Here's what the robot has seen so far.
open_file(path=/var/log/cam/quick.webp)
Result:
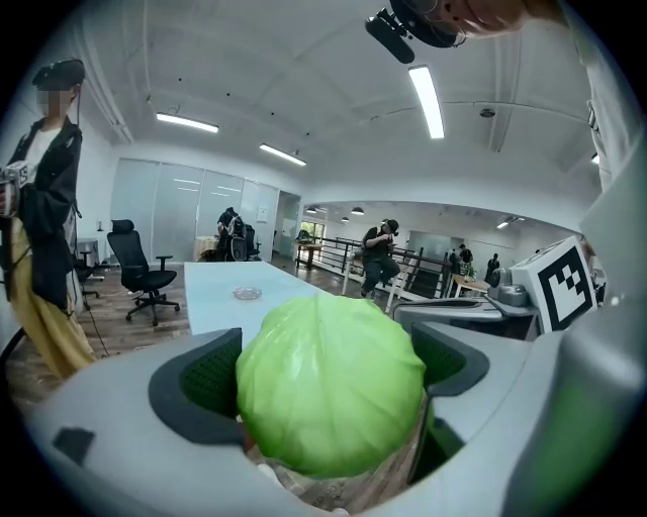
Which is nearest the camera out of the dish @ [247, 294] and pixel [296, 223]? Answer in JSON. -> {"result": "dish @ [247, 294]"}
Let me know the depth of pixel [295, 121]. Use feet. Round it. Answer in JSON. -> {"result_ft": 9}
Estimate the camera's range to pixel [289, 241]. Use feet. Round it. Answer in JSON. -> {"result_ft": 17}
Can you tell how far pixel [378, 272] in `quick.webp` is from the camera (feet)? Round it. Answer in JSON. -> {"result_ft": 7}
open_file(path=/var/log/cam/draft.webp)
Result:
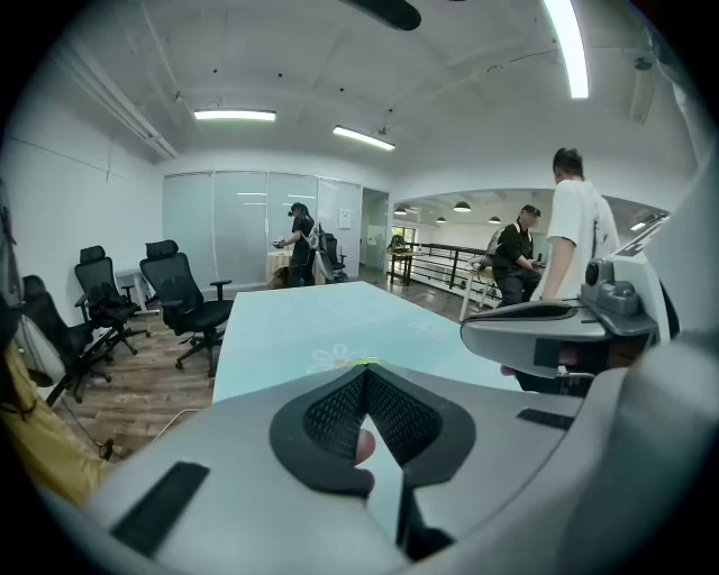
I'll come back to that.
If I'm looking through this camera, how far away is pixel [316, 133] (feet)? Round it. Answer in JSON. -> {"result_ft": 10}
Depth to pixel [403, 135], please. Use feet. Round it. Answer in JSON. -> {"result_ft": 10}
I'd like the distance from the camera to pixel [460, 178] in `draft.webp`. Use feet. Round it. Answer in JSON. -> {"result_ft": 9}
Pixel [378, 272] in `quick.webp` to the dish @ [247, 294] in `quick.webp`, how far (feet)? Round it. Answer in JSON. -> {"result_ft": 6}
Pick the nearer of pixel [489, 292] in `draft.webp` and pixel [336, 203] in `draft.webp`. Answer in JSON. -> {"result": "pixel [489, 292] in `draft.webp`"}
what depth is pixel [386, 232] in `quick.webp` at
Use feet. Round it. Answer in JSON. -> {"result_ft": 7}
